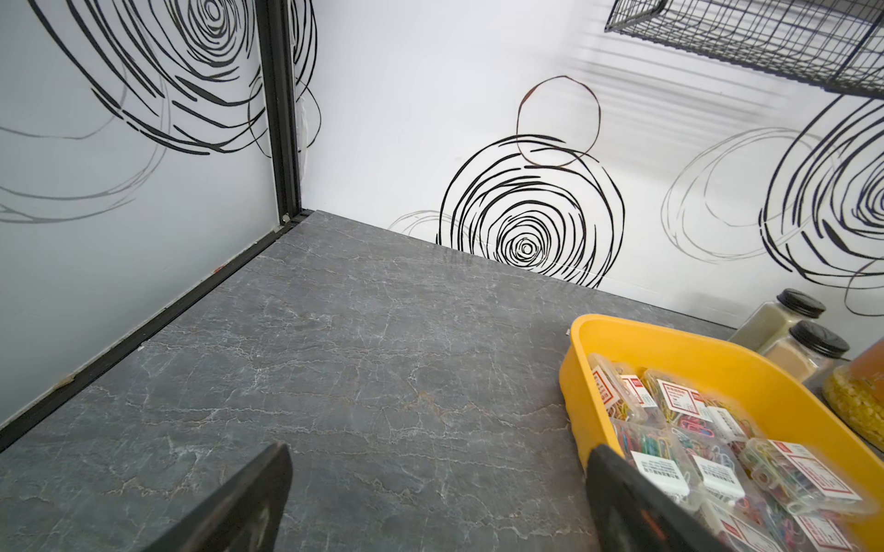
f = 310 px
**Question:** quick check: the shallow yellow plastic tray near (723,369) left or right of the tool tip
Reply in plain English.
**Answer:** Right, judging by the image.

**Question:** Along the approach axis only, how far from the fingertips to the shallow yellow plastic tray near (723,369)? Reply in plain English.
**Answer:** Roughly 8.2 in.

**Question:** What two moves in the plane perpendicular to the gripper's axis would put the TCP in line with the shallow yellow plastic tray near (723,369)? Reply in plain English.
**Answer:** It's 12.7 in to the right and 6.1 in down.

